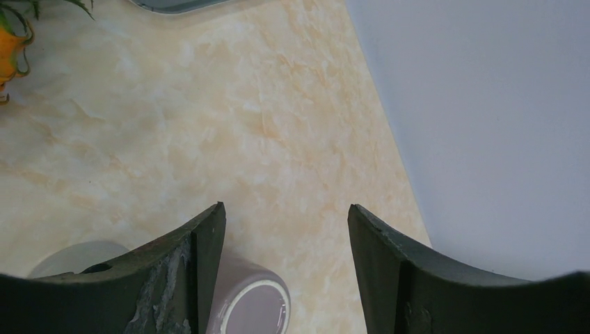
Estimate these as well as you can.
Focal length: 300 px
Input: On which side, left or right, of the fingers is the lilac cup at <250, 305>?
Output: Left
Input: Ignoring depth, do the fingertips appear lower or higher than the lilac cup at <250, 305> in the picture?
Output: Higher
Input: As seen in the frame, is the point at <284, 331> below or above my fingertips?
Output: Below
